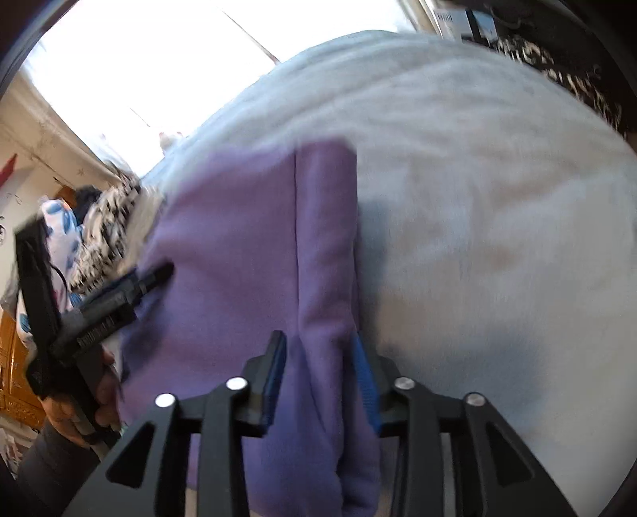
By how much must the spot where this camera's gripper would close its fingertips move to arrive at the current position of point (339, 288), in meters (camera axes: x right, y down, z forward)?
(0.010, -0.029, 0.009)

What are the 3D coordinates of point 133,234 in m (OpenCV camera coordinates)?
(-0.416, -0.094, 0.426)

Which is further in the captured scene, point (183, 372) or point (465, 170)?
point (465, 170)

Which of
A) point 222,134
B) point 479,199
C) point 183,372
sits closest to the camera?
point 183,372

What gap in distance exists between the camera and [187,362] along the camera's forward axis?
14.5 cm

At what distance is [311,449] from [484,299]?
0.473 ft

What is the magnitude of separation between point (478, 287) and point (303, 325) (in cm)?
12.3

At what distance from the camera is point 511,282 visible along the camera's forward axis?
13.4 centimetres

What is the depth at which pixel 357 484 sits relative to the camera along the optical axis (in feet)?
0.35

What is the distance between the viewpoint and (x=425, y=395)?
0.223 ft

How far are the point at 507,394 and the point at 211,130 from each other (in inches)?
35.76

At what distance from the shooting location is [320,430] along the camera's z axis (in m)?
0.11

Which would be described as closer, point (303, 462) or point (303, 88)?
point (303, 462)

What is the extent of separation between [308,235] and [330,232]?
13mm

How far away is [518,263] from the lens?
0.444 feet

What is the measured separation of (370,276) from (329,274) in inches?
2.49

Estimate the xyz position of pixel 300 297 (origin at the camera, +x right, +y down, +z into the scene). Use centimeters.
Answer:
(-1.1, 1.3, 14.1)

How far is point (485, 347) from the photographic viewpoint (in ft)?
0.42

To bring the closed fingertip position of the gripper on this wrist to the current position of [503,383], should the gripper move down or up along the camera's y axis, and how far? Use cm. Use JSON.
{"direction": "down", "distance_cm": 3.1}

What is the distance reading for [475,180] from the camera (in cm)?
17.9

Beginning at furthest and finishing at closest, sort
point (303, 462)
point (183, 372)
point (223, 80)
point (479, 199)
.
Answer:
point (223, 80)
point (479, 199)
point (183, 372)
point (303, 462)

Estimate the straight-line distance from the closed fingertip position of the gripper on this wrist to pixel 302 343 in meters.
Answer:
0.01

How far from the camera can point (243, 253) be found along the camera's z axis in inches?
6.36

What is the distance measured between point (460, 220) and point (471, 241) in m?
0.02

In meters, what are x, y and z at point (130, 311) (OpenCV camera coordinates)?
(-0.133, 0.025, 0.134)

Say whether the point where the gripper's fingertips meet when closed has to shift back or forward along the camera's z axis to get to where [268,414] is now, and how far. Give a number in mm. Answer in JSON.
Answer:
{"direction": "back", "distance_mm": 60}
